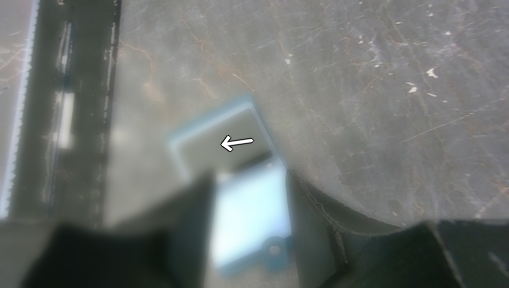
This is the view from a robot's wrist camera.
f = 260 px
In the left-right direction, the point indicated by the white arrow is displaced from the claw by 2.8 centimeters to the left.
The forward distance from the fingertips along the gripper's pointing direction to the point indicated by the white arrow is 8.1 centimeters.
